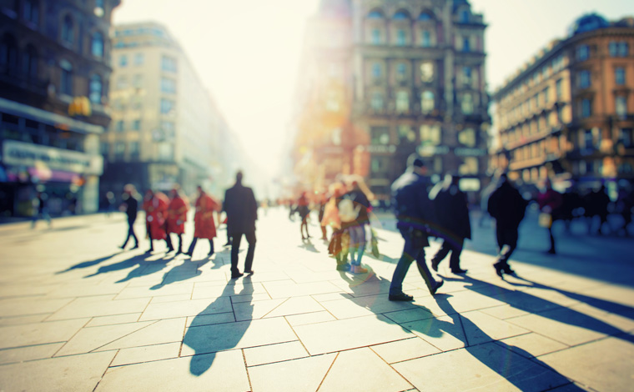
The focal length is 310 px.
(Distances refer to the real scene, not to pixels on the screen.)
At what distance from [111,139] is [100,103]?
58.0 feet

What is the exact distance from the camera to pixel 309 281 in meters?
5.12

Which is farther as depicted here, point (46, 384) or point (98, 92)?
point (98, 92)

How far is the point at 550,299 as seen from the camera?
4328 mm

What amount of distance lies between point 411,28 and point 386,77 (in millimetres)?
6771

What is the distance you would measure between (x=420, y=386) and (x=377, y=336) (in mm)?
801

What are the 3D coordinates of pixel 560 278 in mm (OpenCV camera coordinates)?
(4207, 1422, 5449)

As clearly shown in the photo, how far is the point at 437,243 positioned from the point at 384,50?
33008 millimetres

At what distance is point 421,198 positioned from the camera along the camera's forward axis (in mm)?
4195

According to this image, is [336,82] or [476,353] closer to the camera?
[476,353]

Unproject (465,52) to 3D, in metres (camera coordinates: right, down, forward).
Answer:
(18.01, -17.41, 38.09)

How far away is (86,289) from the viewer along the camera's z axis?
480 centimetres

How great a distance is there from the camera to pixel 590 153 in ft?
123

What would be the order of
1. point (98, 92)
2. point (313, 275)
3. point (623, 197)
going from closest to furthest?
1. point (313, 275)
2. point (623, 197)
3. point (98, 92)

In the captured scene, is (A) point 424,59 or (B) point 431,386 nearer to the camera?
(B) point 431,386

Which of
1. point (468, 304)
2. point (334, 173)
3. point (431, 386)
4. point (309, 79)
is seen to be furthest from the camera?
point (309, 79)

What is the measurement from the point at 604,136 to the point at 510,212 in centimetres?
4463

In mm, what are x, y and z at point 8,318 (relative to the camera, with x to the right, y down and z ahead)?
(-3659, 1451, 3738)

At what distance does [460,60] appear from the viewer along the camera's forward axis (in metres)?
37.9

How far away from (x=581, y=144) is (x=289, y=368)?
4882 cm

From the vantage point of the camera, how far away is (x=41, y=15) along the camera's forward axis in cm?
2100

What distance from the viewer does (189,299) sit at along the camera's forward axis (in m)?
4.27

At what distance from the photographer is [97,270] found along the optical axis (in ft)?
20.1
